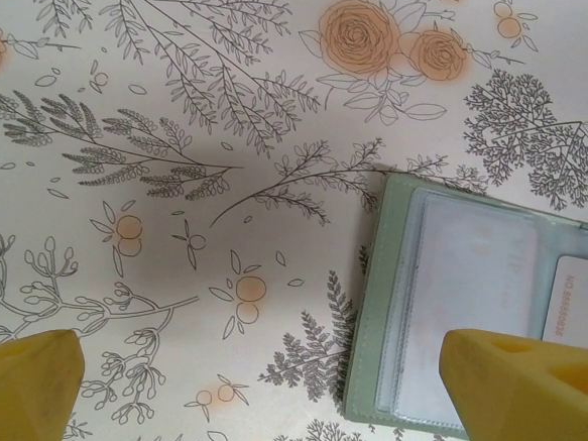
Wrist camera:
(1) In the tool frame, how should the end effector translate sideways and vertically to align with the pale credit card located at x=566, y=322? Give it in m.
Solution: right: 0.131 m / down: 0.053 m
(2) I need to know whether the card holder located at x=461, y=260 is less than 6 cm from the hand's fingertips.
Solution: no
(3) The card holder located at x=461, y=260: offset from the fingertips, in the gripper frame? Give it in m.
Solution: right: 0.082 m / down: 0.025 m / forward: 0.072 m
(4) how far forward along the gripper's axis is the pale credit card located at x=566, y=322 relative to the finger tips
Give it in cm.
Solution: 6.4 cm
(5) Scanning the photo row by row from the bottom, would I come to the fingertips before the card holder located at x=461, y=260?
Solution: yes
